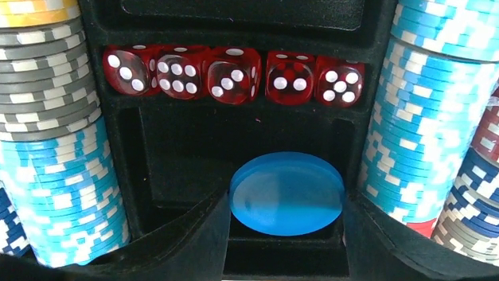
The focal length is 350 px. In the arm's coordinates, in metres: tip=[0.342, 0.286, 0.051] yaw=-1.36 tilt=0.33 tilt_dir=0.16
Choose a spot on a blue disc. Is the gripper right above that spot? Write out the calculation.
Blue disc: pixel (286, 185)
Spot straight below the gripper: (272, 192)
Error right in the image ≈ 0.006 m
Error up in the image ≈ 0.007 m
Image right, in the arm's axes = (cos(yaw), sin(yaw)) = (cos(-1.36), sin(-1.36)) = (0.209, -0.978)
Image up, in the arm's axes = (-sin(yaw), cos(yaw)) = (0.978, 0.209)
Move = error right · image right + error up · image up = 0.006 · (0.209, -0.978) + 0.007 · (0.978, 0.209) = (0.008, -0.004) m
Goal = tip + move = (0.342, 0.286) + (0.008, -0.004) = (0.350, 0.282) m
Distance to move = √(0.008² + (-0.004)²) = 0.009 m
Lined up (within 0.02 m)? 0.009 < 0.02, so yes
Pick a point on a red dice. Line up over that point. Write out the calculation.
Red dice: pixel (289, 90)
Spot straight below the gripper: (272, 192)
Error right in the image ≈ 0.008 m
Error up in the image ≈ 0.045 m
Image right, in the arm's axes = (cos(yaw), sin(yaw)) = (cos(-1.36), sin(-1.36)) = (0.209, -0.978)
Image up, in the arm's axes = (-sin(yaw), cos(yaw)) = (0.978, 0.209)
Move = error right · image right + error up · image up = 0.008 · (0.209, -0.978) + 0.045 · (0.978, 0.209) = (0.046, 0.002) m
Goal = tip + move = (0.342, 0.286) + (0.046, 0.002) = (0.388, 0.288) m
Distance to move = √(0.046² + 0.002²) = 0.046 m
Lined up to begin with (within 0.02 m)? 0.046 ≥ 0.02, so no
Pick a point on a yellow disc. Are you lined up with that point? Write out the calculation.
Yellow disc: pixel (59, 16)
Spot straight below the gripper: (272, 192)
Error right in the image ≈ -0.062 m
Error up in the image ≈ 0.075 m
Image right, in the arm's axes = (cos(yaw), sin(yaw)) = (cos(-1.36), sin(-1.36)) = (0.209, -0.978)
Image up, in the arm's axes = (-sin(yaw), cos(yaw)) = (0.978, 0.209)
Move = error right · image right + error up · image up = -0.062 · (0.209, -0.978) + 0.075 · (0.978, 0.209) = (0.060, 0.076) m
Goal = tip + move = (0.342, 0.286) + (0.060, 0.076) = (0.402, 0.362) m
Distance to move = √(0.060² + 0.076²) = 0.097 m
Lined up (within 0.02 m)? 0.097 ≥ 0.02, so no
